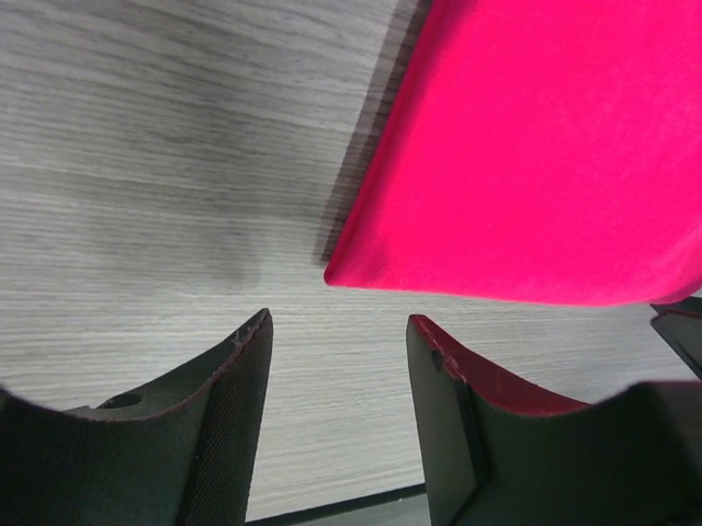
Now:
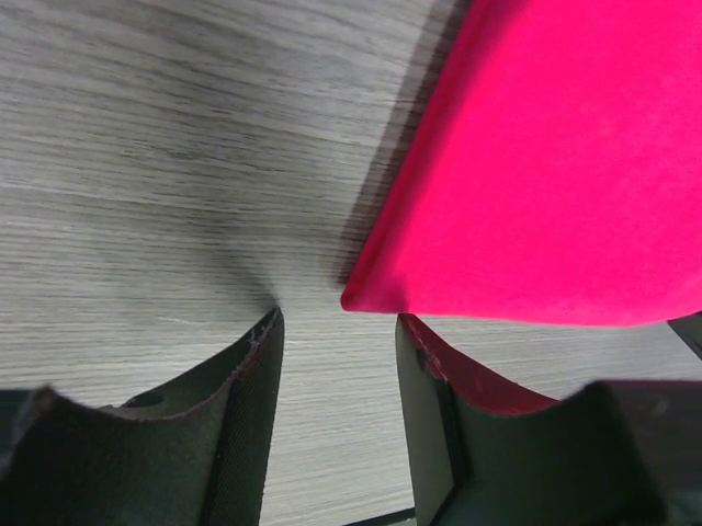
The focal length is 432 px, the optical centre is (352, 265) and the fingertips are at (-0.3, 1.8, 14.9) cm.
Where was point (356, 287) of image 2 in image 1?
[338, 264]
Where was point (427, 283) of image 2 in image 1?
[403, 261]
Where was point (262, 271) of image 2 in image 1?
[251, 247]
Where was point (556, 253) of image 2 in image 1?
[524, 233]
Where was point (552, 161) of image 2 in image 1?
[515, 147]
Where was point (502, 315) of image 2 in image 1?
[475, 292]
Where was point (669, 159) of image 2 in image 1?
[627, 145]
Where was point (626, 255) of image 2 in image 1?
[594, 238]
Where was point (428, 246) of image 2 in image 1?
[402, 226]
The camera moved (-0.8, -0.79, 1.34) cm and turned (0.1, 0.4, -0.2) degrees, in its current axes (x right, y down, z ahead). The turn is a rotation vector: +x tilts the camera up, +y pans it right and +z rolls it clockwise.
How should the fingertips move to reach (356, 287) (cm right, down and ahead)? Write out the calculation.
Same point in image 1: (338, 264)
Lens distortion: small
Without the rotation = (338, 264) rotated by (-0.1, -0.4, 0.2) degrees = (335, 265)
Shift in y = 265 - 287 = -22 px
Pixels from centre = 265 - 265 = 0 px
Depth = (focal length * move down - pixels from centre * move ahead) / shift = (432 * (-0.79) - 0 * 1.34) / (-22) = (-341.28 - 0) / (-22) = -341.28 / (-22) = 15.5 cm
Right of the camera = (x - centre x) * depth / focal length = (356 - 352) * 15.5 / 432 = 0.1 cm
Down from the camera = (y - centre y) * depth / focal length = (287 - 265) * 15.5 / 432 = 0.8 cm
Offset = (right, down, depth) - fingertips = (0.1, 0.8, 15.5) - (-0.3, 1.8, 14.9) = (0.4, -1.0, 0.6) cm
Would closing now pinch that exact spot? maybe
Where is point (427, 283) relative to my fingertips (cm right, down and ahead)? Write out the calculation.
Same point in image 1: (403, 261)
Lens distortion: small
Without the rotation = (403, 261) rotated by (-0.1, -0.4, 0.2) degrees = (400, 262)
Shift in x = 400 - 427 = -27 px
Pixels from centre = 400 - 352 = 48 px
Depth = (focal length * move right - pixels from centre * move ahead) / shift = (432 * (-0.8) - 48 * 1.34) / (-27) = (-345.6 - 64.32) / (-27) = -409.92 / (-27) = 15.2 cm
Right of the camera = (x - centre x) * depth / focal length = (427 - 352) * 15.2 / 432 = 2.6 cm
Down from the camera = (y - centre y) * depth / focal length = (283 - 265) * 15.2 / 432 = 0.6 cm
Offset = (right, down, depth) - fingertips = (2.6, 0.6, 15.2) - (-0.3, 1.8, 14.9) = (2.9, -1.2, 0.3) cm
Would closing now pinch that exact spot? maybe
